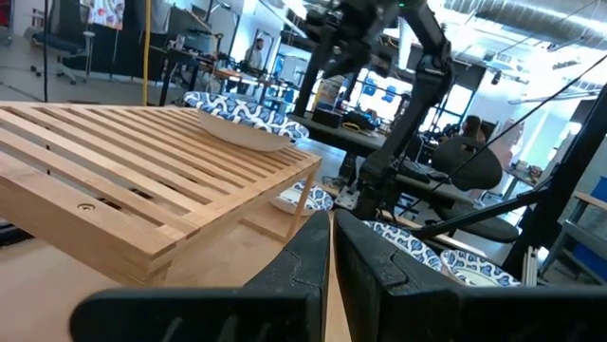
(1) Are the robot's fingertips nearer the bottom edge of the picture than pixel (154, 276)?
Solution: No.
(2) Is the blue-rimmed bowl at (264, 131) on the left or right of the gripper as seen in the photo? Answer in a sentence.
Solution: To line up with the blue-rimmed bowl at (264, 131), the gripper must shift left.
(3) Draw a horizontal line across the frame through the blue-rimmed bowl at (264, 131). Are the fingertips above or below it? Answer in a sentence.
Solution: In the frame, the fingertips are below the blue-rimmed bowl at (264, 131).
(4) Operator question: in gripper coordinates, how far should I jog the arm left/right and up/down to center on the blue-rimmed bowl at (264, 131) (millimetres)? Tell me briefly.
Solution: Go 64 mm left and 28 mm down.
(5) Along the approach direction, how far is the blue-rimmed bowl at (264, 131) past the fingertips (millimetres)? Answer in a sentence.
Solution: For the fingertips to be even with the blue-rimmed bowl at (264, 131), the arm must advance 289 mm.
